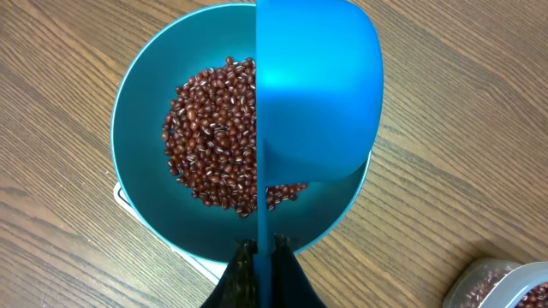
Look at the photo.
Q: For this image, determine the depth of point 299,195. Answer in centimeters. A rough figure will do. Say it as you would aloud.
A: Twenty-three centimetres.
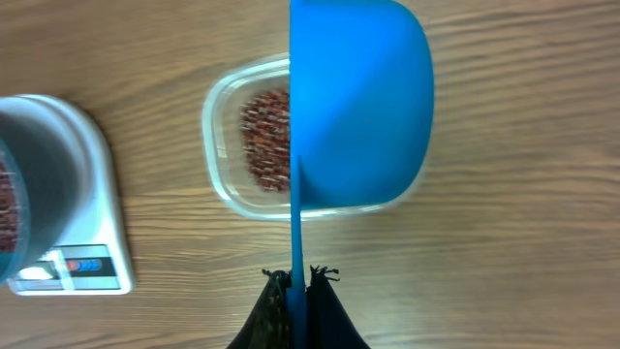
Q: For this image, determine the depth of point 89,204. Answer in centimeters. A rough figure will do. Say it as you would aloud.
A: Thirty-two centimetres.
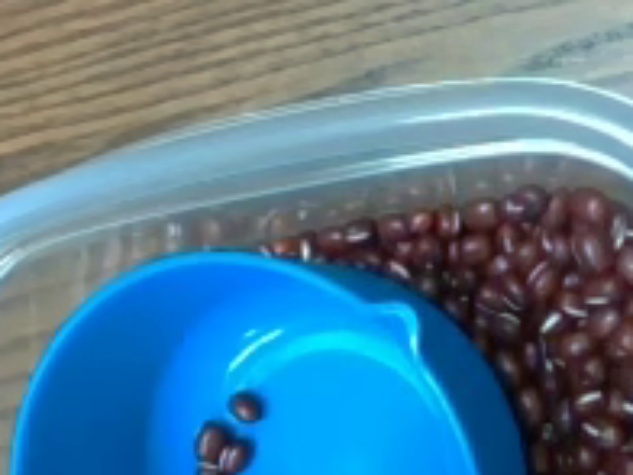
Q: For this image, determine the depth of point 350,224. Answer in centimeters. A rough figure will do. Say it as you would aloud.
A: Twenty-one centimetres.
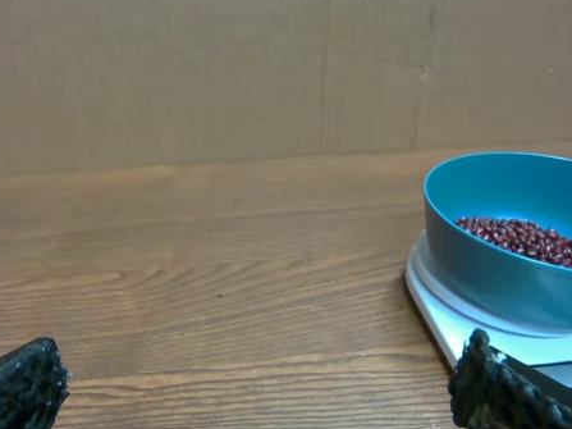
Q: For this image, determine the depth of point 31,400. Answer in centimeters. A rough figure will do. Say it as you would aloud.
A: Eight centimetres.
